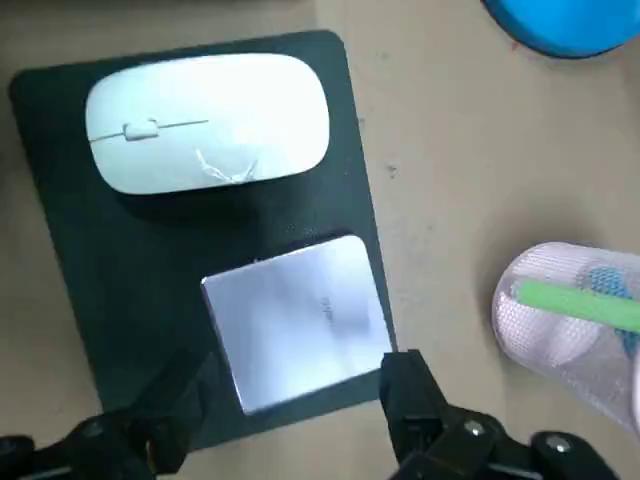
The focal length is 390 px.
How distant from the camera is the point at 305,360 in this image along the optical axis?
0.196 m

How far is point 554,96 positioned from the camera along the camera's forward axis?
0.740ft

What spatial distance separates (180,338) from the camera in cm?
20.4

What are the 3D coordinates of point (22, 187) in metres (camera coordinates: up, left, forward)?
(0.027, 0.144, 0.184)

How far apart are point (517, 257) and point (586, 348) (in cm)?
7.0

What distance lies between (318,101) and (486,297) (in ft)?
0.493

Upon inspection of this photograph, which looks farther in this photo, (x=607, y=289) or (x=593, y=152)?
(x=593, y=152)

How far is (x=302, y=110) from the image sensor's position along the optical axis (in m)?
0.181

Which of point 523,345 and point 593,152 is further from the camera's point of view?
point 593,152

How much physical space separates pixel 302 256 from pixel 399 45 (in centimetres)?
12.5

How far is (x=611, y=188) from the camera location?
0.783 ft

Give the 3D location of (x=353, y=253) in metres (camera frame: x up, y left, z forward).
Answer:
(-0.005, -0.015, 0.198)

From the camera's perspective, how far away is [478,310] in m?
0.233

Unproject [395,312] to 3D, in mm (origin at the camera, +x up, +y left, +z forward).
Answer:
(-40, -42, 224)

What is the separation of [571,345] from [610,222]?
10.8 centimetres

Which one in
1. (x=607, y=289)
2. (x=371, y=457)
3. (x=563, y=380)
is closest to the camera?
(x=607, y=289)

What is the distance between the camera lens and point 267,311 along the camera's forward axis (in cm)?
19.1

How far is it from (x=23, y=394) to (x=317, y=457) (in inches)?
6.26

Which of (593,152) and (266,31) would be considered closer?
(266,31)

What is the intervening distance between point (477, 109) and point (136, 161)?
18.2 centimetres

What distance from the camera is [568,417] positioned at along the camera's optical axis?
25.2cm

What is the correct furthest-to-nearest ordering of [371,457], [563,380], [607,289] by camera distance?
1. [371,457]
2. [563,380]
3. [607,289]

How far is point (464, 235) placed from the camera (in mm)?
226
